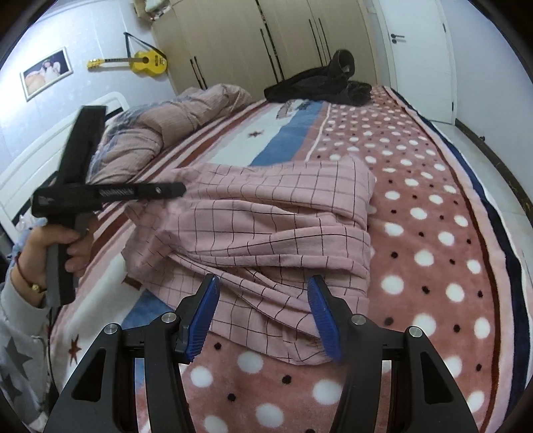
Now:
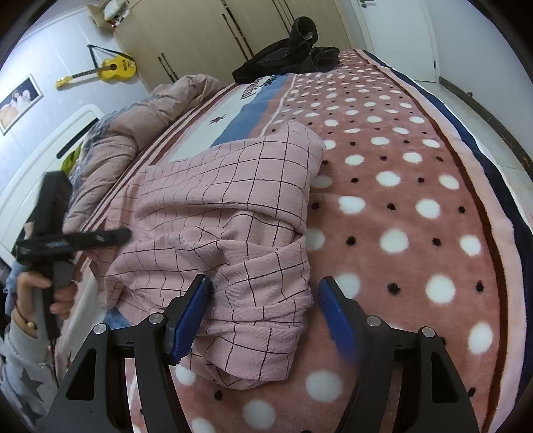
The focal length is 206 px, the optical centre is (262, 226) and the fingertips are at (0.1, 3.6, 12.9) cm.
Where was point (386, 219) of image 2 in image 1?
[418, 243]
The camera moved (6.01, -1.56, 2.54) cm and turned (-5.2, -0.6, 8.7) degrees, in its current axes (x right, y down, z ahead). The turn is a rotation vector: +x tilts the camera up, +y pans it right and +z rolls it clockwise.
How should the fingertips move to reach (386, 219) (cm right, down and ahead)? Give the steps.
Match in image 1: (418, 243)
Lens distortion: too large to triangulate
Depth by eye ≈ 12.0 cm
Right of the camera ≈ 8.4 cm
Down from the camera ≈ -0.4 cm
From the fingertips = (right, down, depth) - fingertips = (8.4, -0.4, 12.0) - (0.1, 3.6, 12.9) = (8.3, -4.0, -0.9) cm
Between the fingers? no
